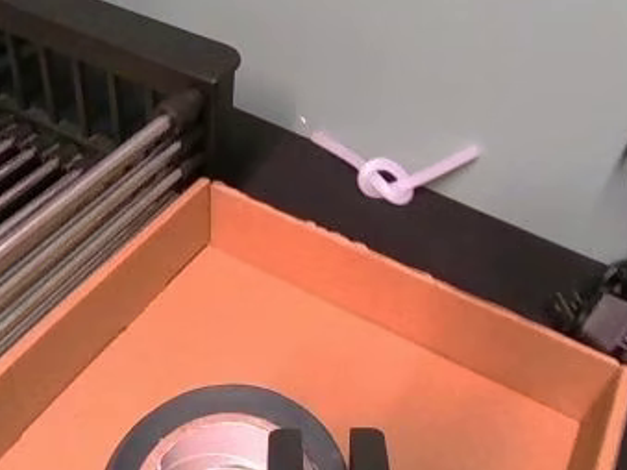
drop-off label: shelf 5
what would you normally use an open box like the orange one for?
it's normally used to hold or carry things and keep them together.
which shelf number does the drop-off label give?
the label says shelf 5.
Tell me the distance from the camera to the spot at pixel [126, 17]. Measure in m. Reply in plain English.
About 0.349 m from the camera.
Compute the depth of the spot at pixel [415, 248] in camera coordinates. Measure in m. Reply in plain English.
Around 0.375 m.
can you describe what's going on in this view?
an orange open-topped box fills much of the view, with a dark ring-shaped object inside it near two dark gripper tips. behind it, a pale pink cord-like thing tied in a knot rests by a black strip and a plain grey surface. on the left there's a dark frame with several metal rods.
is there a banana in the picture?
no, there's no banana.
The spot at pixel [15, 171] is how far from the camera, in m? Reply in plain English.
0.375 m from the camera.
How far away from the viewer does the box floor at [315, 350] sit, in m? Reply in plain English.
0.320 m, roughly.
